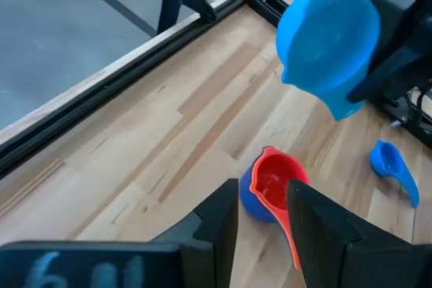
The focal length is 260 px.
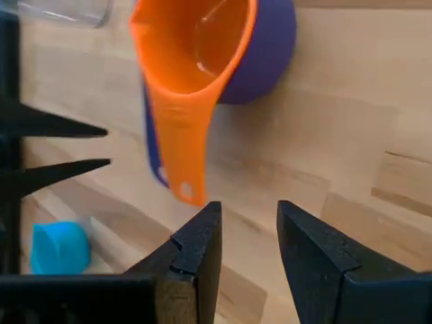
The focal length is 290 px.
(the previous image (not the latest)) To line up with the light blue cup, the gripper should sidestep right.
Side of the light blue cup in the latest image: left.
